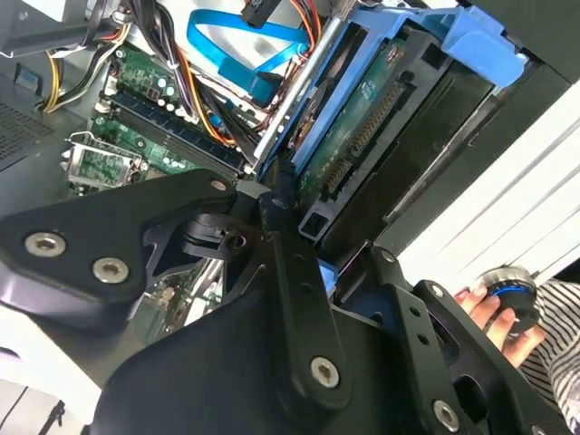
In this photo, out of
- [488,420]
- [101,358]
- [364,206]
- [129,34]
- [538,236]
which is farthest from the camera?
[538,236]

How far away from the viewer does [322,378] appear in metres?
0.065

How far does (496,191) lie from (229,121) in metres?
0.286

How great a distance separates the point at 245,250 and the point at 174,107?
0.866 ft

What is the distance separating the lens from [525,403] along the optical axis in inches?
3.36

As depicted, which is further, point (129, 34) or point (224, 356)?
point (129, 34)

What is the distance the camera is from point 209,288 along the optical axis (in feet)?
1.524

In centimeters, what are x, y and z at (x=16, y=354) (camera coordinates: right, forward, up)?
(-5.2, 6.8, -2.7)

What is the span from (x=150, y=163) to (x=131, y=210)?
1.026 ft

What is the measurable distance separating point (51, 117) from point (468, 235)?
45.5cm

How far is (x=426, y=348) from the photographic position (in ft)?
0.274

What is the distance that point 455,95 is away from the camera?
105 mm

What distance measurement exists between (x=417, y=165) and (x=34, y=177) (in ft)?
1.108

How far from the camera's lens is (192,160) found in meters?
0.362

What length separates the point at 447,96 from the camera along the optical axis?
106 millimetres

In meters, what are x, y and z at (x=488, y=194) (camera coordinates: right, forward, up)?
(0.213, 0.380, 0.022)

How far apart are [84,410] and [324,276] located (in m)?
0.085

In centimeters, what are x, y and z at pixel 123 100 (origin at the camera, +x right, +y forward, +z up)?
(-14.7, 31.8, 10.2)

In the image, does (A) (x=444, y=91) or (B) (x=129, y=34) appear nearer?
(A) (x=444, y=91)

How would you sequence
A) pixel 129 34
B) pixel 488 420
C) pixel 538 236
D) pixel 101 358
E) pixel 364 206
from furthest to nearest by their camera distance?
pixel 538 236 > pixel 129 34 > pixel 364 206 > pixel 488 420 > pixel 101 358

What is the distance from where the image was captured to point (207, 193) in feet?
0.347

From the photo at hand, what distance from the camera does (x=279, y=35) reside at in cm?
21.5

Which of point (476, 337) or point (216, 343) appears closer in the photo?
point (216, 343)
